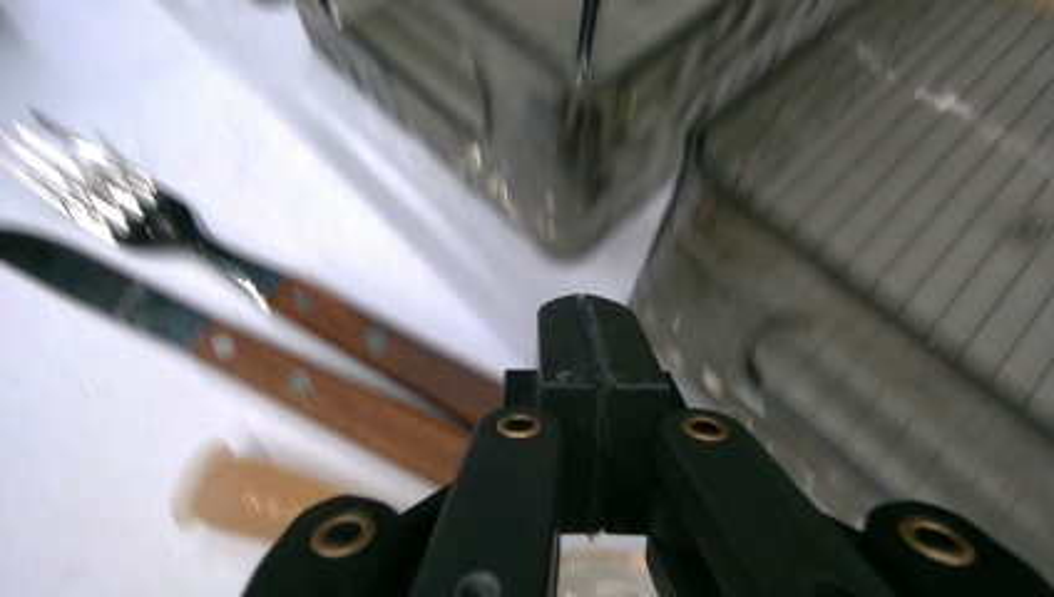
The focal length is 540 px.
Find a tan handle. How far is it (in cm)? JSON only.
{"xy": [426, 444], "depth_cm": 13.9}
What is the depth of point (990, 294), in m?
0.171
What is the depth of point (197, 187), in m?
0.188
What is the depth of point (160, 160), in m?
0.193
